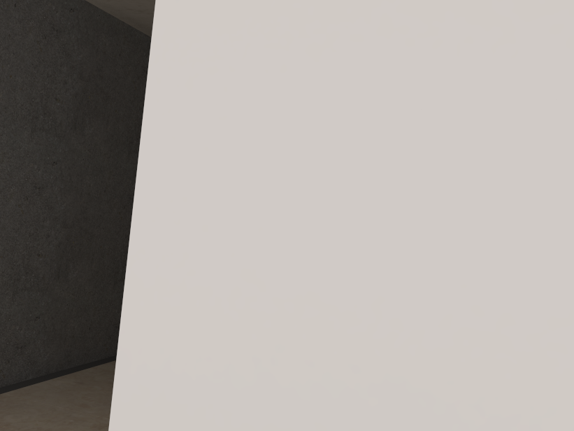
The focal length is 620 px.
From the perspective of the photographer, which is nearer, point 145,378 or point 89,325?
point 145,378

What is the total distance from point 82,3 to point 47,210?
1.39 metres

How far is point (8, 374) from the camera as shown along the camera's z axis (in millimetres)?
3859

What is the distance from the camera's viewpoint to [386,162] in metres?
1.55

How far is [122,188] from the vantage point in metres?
4.74

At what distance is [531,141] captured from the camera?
4.70 feet

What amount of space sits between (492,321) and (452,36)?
0.69m

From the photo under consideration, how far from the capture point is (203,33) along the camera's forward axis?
1748 mm

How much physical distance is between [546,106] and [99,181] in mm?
3625

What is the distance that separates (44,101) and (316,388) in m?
3.04

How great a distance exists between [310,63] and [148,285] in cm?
77

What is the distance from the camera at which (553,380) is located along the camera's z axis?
139 cm

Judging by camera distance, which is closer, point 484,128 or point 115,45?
point 484,128

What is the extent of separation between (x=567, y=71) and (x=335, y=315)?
804mm

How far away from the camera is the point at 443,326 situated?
148 centimetres

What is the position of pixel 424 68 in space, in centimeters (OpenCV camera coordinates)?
(34, -36, 153)

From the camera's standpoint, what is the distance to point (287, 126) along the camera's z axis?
64.9 inches

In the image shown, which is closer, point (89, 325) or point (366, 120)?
point (366, 120)

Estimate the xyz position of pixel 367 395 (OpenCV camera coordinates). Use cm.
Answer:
(20, 45, 154)

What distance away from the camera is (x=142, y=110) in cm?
488

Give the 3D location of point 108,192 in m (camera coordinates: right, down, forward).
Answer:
(-1.31, -0.17, 4.58)

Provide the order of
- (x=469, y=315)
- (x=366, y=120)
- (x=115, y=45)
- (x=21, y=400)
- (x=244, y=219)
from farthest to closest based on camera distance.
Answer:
(x=115, y=45)
(x=21, y=400)
(x=244, y=219)
(x=366, y=120)
(x=469, y=315)

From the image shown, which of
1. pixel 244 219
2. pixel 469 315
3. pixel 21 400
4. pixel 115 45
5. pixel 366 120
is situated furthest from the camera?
pixel 115 45
